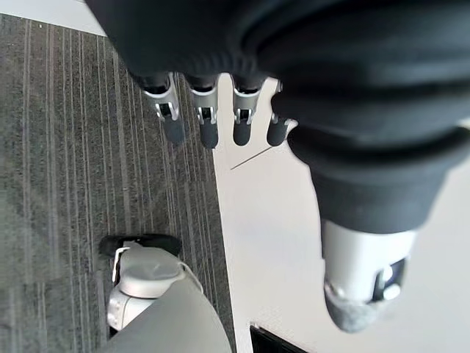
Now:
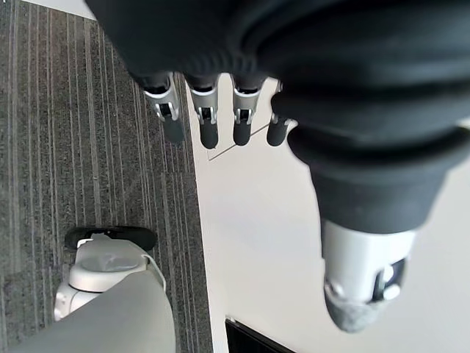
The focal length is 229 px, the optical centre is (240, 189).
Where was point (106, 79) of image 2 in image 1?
[133, 95]
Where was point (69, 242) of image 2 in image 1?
[103, 249]
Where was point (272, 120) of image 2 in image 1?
on the gripper
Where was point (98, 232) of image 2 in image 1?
[129, 240]
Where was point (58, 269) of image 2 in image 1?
[92, 275]
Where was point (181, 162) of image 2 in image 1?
[202, 172]
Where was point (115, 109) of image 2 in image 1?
[142, 124]
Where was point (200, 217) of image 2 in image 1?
[222, 224]
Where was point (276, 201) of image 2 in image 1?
[299, 210]
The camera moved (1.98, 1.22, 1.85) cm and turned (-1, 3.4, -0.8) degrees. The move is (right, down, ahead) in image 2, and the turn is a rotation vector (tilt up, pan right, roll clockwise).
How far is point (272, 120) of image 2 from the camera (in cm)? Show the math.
Match in image 1: it moves with the camera, so can't triangulate
Depth ≈ 14.3 cm
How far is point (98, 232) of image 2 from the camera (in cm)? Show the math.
Match in image 1: (129, 240)
Lens distortion: small
Corrected for the turn = (129, 240) rotated by (1, -3.4, 0.8) degrees = (111, 236)
Parallax in x = 111 − 98 = 13 px
Pixels from centre = 111 − 240 = -129 px
Depth = (focal length × move right − pixels from centre × move ahead) / parallax = (229 × 1.98 − (-129) × 1.85) / 13 = (453.42 − (-238.65)) / 13 = 692.07 / 13 = 53.2 cm
